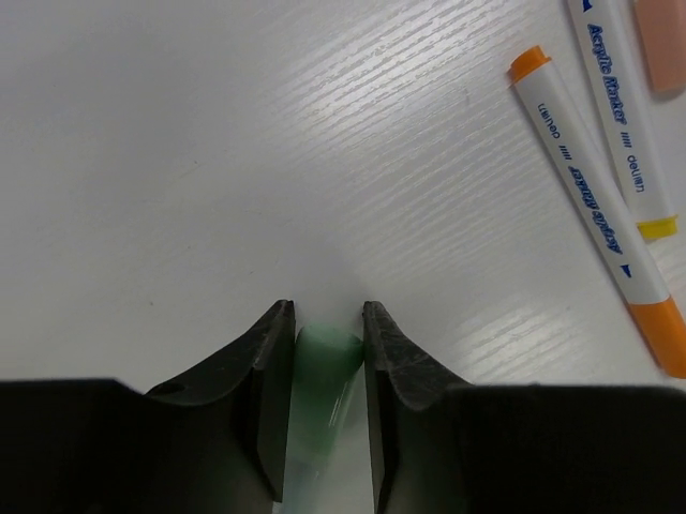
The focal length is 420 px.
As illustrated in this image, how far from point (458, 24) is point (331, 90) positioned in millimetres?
46

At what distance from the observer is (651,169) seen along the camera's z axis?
0.426ft

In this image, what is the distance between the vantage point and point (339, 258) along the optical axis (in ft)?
0.481

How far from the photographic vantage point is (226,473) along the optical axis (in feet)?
0.214

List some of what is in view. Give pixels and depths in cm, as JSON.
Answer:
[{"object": "green marker", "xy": [323, 364], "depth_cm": 13.6}]

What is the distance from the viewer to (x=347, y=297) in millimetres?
148

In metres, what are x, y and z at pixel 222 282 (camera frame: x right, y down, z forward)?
(-0.044, 0.007, 0.149)

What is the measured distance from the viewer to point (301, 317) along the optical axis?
0.149 m

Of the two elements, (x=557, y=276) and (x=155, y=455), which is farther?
(x=557, y=276)

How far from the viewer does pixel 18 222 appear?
149 millimetres

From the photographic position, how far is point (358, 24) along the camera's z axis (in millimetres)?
137

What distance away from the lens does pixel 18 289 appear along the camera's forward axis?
0.153 meters

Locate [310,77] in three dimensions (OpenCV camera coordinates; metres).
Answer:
(-0.012, -0.062, 0.140)

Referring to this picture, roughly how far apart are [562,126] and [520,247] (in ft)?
0.133

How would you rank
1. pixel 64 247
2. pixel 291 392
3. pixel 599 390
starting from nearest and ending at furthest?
pixel 599 390 → pixel 291 392 → pixel 64 247

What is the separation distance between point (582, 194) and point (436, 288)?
0.183ft

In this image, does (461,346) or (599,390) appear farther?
(461,346)
